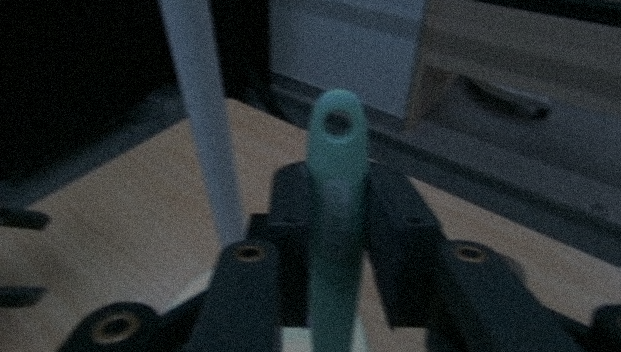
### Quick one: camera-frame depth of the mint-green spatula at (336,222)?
10.6 cm

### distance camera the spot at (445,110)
182.5 cm

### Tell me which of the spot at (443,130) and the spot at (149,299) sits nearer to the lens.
The spot at (149,299)

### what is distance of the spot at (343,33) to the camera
155.9 cm

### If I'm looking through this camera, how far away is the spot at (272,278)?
6.3 cm

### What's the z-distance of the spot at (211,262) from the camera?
44.3 cm

